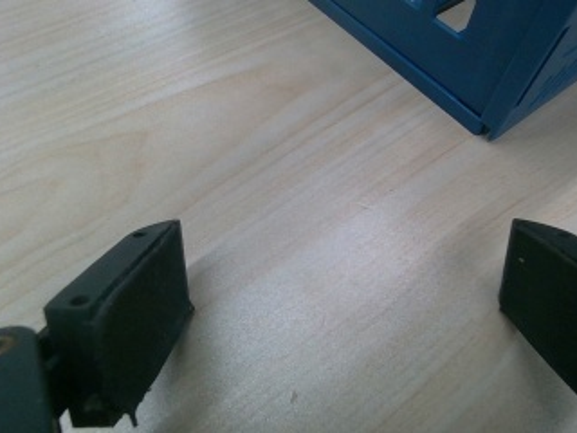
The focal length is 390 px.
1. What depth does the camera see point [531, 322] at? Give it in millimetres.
70 mm
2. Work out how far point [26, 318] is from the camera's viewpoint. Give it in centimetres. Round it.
10 cm
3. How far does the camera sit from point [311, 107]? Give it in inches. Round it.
5 in
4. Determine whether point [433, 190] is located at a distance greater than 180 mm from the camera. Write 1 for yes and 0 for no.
0
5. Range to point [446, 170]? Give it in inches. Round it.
5 in
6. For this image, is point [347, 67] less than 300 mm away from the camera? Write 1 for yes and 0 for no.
1
